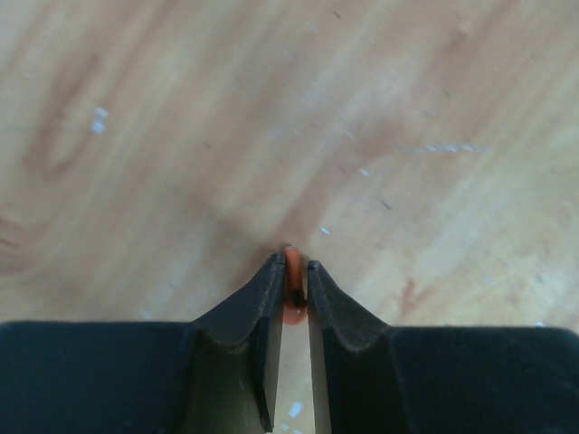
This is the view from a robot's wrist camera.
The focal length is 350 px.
Operator: Straight-line distance, the spot at column 364, row 91 to the spot at column 66, row 239, in m? Number only.
Robot: 0.133
Operator: Depth estimate for the spot at column 364, row 91, please. Answer in m. Number only.
Robot: 0.141
Operator: what depth is the spot at column 30, row 218 at
Answer in m. Number only.
Robot: 0.136
Operator: Tell me the distance from the viewpoint to the spot at column 142, row 86. Answer in m. Number only.
Robot: 0.131
Operator: In this picture, how far from the camera is the spot at column 138, row 146, in m? Number only.
Robot: 0.136
Operator: What's the distance to the spot at column 275, row 126 from the camera position, in m? Number only.
Robot: 0.140
Operator: distance camera the spot at column 66, row 239
Answer in m. Number only.
Robot: 0.140
Operator: How far back from the lens is the spot at column 289, row 16, in m? Number only.
Robot: 0.132
